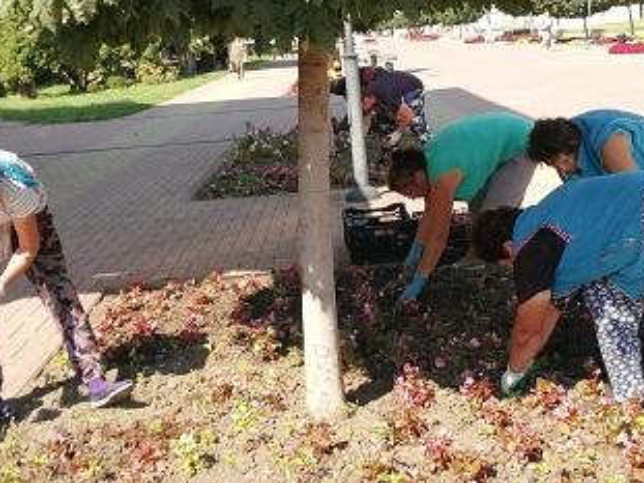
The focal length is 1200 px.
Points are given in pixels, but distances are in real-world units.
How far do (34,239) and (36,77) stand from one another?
97.3ft

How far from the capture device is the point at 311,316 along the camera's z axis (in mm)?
4700

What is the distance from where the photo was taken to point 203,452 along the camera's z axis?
4.51 m

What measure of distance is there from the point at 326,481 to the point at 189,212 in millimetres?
7313

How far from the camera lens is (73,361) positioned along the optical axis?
5.32 metres

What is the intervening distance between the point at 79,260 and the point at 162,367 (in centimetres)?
366

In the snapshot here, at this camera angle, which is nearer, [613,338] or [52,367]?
[613,338]

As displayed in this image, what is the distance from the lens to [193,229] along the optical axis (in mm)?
10240

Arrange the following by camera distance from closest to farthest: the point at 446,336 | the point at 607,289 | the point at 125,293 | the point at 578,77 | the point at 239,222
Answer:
the point at 607,289 → the point at 446,336 → the point at 125,293 → the point at 239,222 → the point at 578,77

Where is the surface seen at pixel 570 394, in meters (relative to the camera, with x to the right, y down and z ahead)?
(0.97, 0.60, 4.64)

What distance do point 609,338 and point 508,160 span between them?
183 cm

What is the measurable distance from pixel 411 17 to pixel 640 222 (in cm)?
118

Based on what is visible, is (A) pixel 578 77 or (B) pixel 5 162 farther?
(A) pixel 578 77

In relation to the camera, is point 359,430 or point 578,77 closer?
point 359,430

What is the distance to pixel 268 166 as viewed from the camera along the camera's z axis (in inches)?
528

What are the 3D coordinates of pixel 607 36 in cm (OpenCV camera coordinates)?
(1293, -929, 5366)

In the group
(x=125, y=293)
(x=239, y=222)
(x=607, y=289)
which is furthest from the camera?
(x=239, y=222)

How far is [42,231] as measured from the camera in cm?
503

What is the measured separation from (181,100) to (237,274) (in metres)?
23.0

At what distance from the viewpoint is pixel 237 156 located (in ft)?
47.8

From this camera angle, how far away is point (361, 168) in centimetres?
1086

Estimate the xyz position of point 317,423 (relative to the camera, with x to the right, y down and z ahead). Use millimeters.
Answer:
(-15, 702, 4647)

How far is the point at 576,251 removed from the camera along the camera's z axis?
4.24 m
